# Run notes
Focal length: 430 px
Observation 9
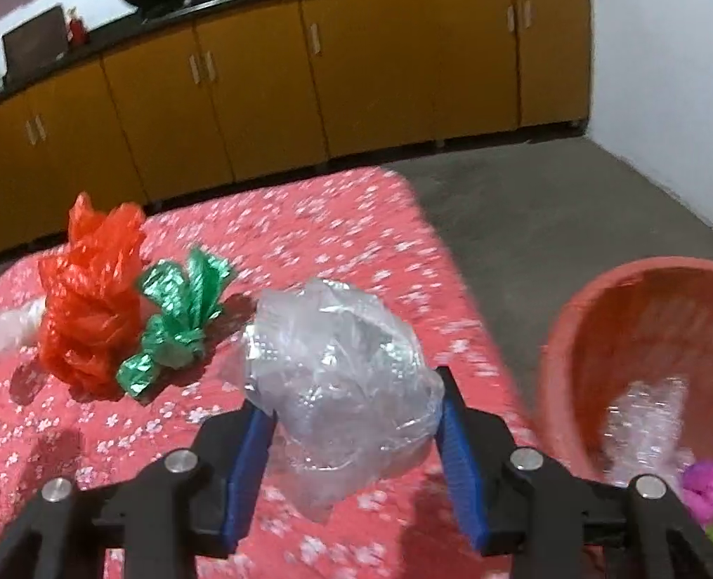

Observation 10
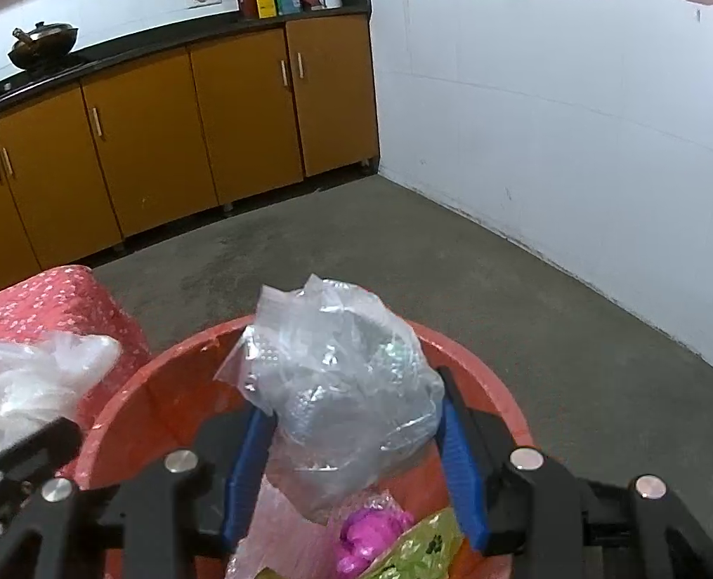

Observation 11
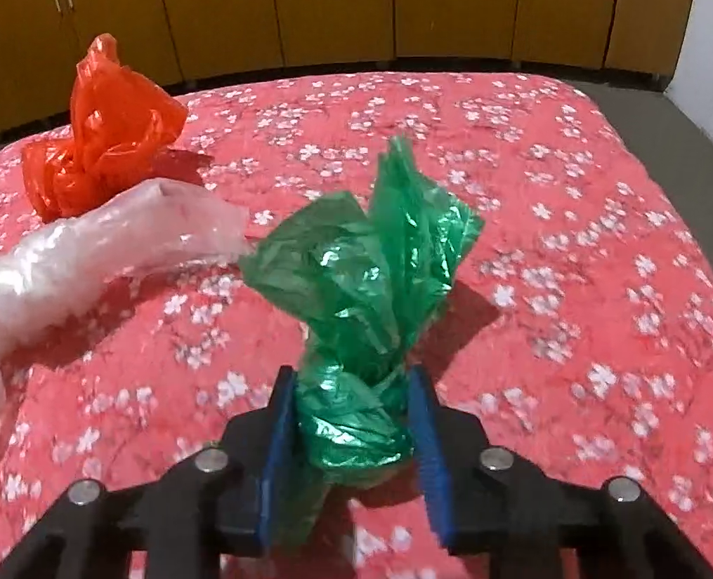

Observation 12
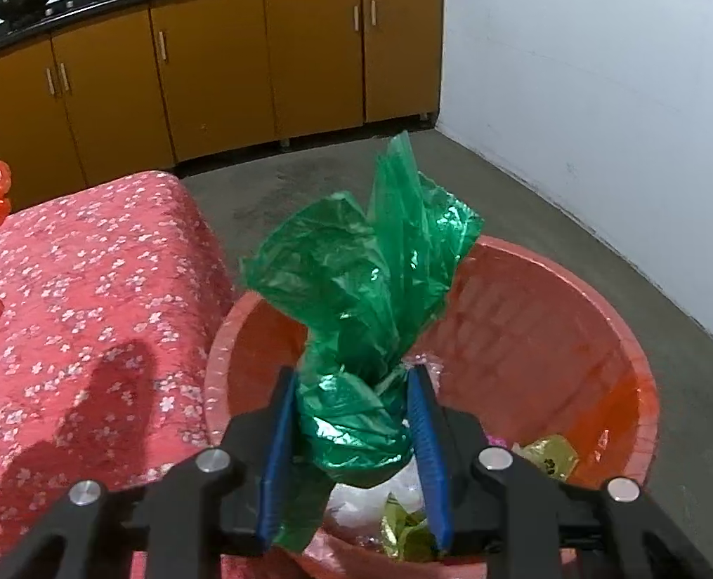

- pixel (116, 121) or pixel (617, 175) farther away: pixel (116, 121)
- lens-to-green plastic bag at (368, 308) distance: 11.2 centimetres
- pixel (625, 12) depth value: 79.6 centimetres
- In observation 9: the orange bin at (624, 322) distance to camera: 29.6 centimetres
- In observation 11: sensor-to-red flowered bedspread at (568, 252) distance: 17.2 centimetres
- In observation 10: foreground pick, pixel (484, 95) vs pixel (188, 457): pixel (188, 457)
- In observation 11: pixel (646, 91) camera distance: 132.3 centimetres
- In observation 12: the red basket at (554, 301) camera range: 31.5 centimetres
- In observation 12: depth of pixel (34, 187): 131.3 centimetres
